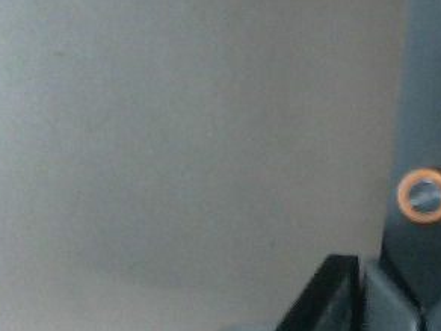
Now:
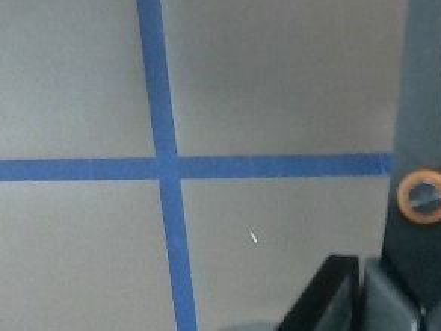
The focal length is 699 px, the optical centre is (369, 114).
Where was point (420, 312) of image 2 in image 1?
moved
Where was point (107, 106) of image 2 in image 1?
out of view
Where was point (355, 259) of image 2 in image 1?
on the gripper
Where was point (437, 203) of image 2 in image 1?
moved
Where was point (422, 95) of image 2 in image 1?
moved
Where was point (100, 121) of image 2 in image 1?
out of view
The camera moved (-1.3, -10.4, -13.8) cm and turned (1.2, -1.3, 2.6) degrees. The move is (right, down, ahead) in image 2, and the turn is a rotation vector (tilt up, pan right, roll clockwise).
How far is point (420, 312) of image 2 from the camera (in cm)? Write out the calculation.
In image 1: it moved, so can't triangulate
Estimated depth: about 13.6 cm
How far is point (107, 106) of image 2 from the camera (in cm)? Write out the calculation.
In image 1: out of view, so can't triangulate
Estimated depth: about 28.6 cm
